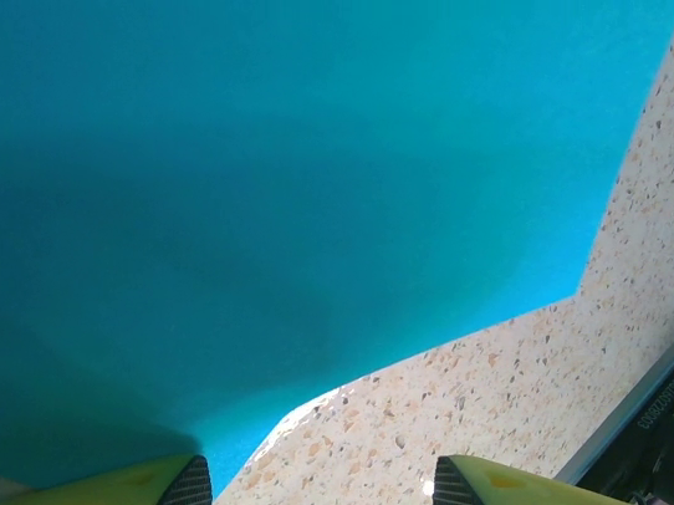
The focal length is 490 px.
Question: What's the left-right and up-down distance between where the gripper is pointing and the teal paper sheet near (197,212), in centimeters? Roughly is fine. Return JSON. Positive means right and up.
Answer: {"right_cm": -2, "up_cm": 5}

